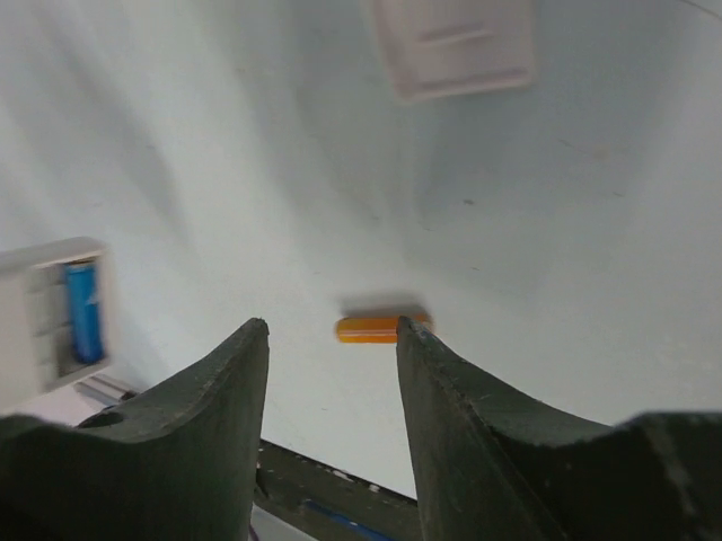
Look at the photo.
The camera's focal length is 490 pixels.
**Question:** How far must the end effector move forward until its tips are level with the blue battery at pixel (79, 271) in mm? Number only.
**Answer:** 27

**Question:** Checking alignment with the blue battery at pixel (79, 271): does the arm go left or right?
**Answer:** left

**Question:** How far apart are the jaw tips and the slim orange battery at pixel (359, 329) in mm? Number only.
**Answer:** 53

